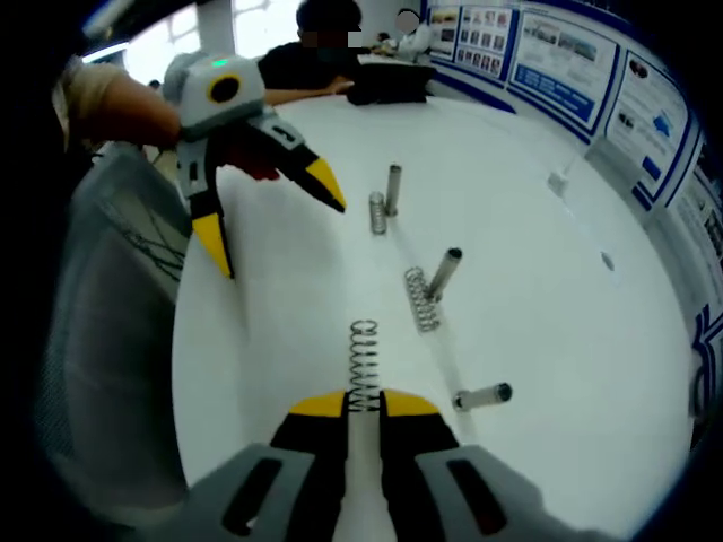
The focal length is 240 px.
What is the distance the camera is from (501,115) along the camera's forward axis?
0.58 metres

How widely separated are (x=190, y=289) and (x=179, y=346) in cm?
5.9

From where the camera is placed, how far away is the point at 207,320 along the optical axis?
176mm

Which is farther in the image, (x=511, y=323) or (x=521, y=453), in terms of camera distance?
(x=511, y=323)

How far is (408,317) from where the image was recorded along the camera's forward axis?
0.611 ft

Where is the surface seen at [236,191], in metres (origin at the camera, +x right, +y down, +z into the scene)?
(-0.174, -0.119, 0.272)

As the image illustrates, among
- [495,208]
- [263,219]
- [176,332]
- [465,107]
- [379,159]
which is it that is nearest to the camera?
[176,332]

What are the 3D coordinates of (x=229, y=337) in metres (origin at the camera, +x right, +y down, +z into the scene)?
(-0.112, 0.048, 0.170)

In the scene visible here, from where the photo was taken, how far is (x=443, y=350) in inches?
6.76

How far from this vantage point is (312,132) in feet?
1.22

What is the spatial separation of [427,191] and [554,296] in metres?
0.20

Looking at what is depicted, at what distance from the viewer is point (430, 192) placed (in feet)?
0.90

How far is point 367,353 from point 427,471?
0.12 metres

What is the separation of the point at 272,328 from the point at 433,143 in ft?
1.26

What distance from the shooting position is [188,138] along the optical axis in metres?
0.13

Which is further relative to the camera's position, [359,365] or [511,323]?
[511,323]

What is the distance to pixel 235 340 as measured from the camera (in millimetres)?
168
